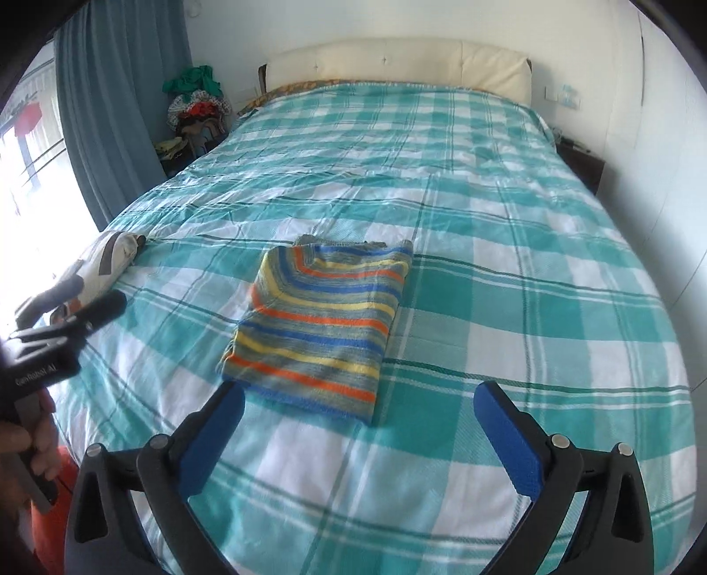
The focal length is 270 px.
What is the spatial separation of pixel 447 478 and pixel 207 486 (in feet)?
0.777

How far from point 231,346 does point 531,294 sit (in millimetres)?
402

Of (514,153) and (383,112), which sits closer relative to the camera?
(514,153)

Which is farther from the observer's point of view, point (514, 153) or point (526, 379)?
point (514, 153)

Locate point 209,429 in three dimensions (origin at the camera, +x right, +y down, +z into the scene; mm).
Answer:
(-49, 42, 75)

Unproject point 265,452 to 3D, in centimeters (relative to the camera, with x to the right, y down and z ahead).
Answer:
(-9.0, 14.6, 23.1)

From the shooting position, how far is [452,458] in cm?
21.1

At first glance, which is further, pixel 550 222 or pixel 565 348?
pixel 550 222

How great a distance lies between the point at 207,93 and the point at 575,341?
2562mm

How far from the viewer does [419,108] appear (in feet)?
3.285

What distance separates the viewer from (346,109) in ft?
3.597

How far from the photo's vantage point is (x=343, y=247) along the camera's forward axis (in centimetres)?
41.0

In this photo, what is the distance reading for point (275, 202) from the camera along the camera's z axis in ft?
1.884

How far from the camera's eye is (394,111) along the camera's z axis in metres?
1.027

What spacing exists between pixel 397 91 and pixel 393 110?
17.3cm

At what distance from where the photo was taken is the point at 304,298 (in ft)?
1.161

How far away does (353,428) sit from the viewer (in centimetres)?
24.0

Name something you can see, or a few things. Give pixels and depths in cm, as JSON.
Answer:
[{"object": "folded striped garment", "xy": [321, 325], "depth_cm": 32.4}, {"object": "checked bedspread", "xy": [530, 274], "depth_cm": 34.8}]
